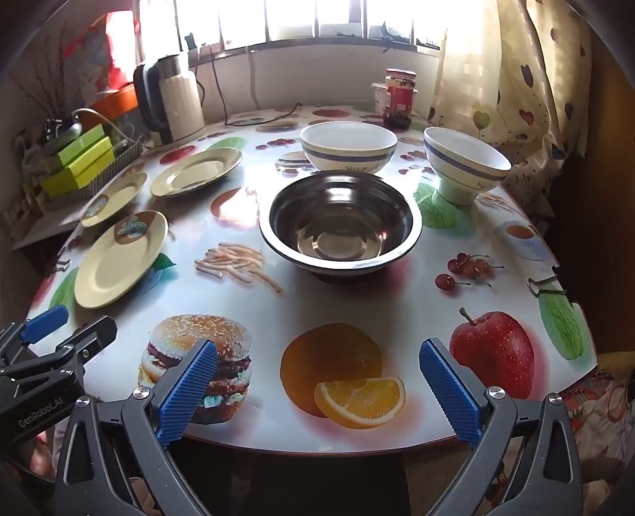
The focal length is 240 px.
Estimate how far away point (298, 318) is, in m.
0.17
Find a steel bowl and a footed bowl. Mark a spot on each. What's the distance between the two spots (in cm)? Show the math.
Steel bowl: at (340, 222), depth ≈ 22.7 cm
Footed bowl: at (466, 166), depth ≈ 19.2 cm
Gap in the image plane ≈ 13.8 cm
Depth gap = 22.7 - 19.2 = 3.5 cm
Straight-line distance = √(gap in the image plane² + depth gap²) = √(13.8² + 3.5²) = 14.2 cm
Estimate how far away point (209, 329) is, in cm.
16.6
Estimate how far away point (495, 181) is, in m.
0.19
